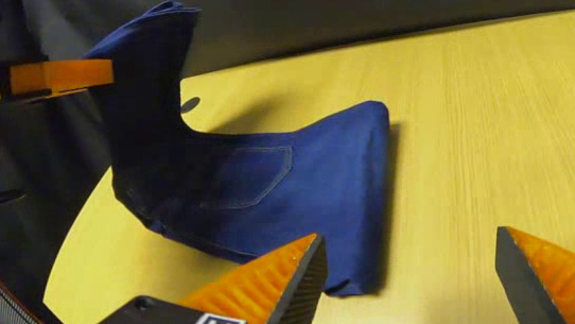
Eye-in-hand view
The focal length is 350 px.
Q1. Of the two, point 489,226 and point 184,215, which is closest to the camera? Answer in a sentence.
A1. Looking at point 489,226 and point 184,215, what sits nearer the lens is point 489,226.

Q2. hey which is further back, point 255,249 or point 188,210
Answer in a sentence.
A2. Comparing how far point 255,249 and point 188,210 are from the camera, the farther is point 188,210.

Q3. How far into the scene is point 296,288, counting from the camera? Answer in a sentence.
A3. Point 296,288 appears at a camera distance of 11.7 centimetres.

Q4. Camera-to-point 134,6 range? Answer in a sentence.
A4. The z-distance from the camera to point 134,6 is 69.4 centimetres.

